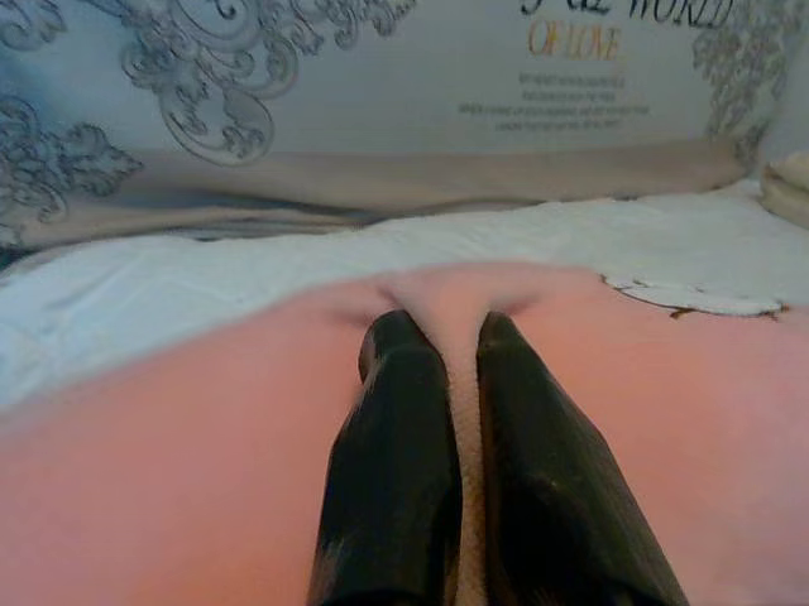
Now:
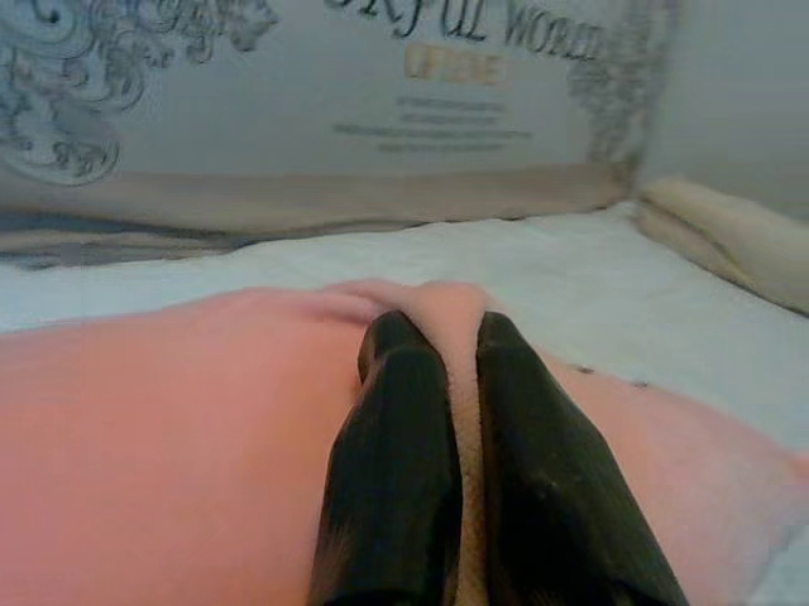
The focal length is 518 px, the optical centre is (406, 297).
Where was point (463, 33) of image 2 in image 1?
[588, 6]
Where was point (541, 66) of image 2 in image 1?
[665, 36]
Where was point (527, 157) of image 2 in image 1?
[644, 133]
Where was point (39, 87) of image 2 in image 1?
[216, 78]
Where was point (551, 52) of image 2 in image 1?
[677, 21]
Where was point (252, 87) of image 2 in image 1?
[389, 70]
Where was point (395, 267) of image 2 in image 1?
[518, 243]
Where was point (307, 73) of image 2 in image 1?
[439, 54]
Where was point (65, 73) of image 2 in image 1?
[236, 64]
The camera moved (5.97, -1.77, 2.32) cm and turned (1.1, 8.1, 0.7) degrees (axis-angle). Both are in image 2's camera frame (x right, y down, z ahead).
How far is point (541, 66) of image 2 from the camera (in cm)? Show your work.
In image 1: (665, 36)
Lens distortion: small
Corrected for the turn = (665, 36) rotated by (-1.1, -8.1, -0.7) degrees = (574, 60)
Disparity in x = 574 - 541 = 33 px
Pixels from centre = 574 - 406 = 168 px
Depth = (focal length * move right - pixels from centre * move ahead) / disparity = (518 * 5.97 - 168 * 2.32) / 33 = (3092.46 - 389.76) / 33 = 2702.7 / 33 = 81.9 cm
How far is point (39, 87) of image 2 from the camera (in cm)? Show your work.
In image 1: (216, 78)
Lens distortion: small
Corrected for the turn = (216, 78) rotated by (-1.1, -8.1, -0.7) degrees = (127, 79)
Disparity in x = 127 - 39 = 88 px
Pixels from centre = 127 - 406 = -279 px
Depth = (focal length * move right - pixels from centre * move ahead) / disparity = (518 * 5.97 - (-279) * 2.32) / 88 = (3092.46 - (-647.28)) / 88 = 3739.74 / 88 = 42.5 cm
